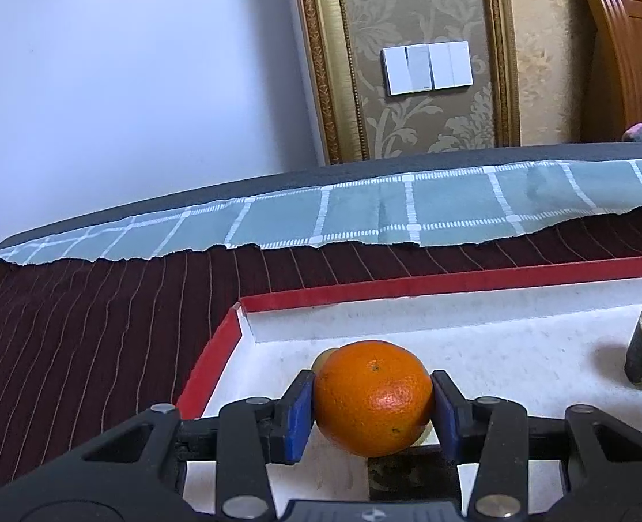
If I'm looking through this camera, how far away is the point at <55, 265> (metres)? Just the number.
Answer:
0.474
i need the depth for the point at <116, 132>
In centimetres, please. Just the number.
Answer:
77.7
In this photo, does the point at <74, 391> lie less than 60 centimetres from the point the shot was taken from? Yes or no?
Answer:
Yes.
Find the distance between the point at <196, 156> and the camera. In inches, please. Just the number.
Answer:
32.7
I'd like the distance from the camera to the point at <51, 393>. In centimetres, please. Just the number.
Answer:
26.7
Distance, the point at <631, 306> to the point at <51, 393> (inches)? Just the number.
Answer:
16.2
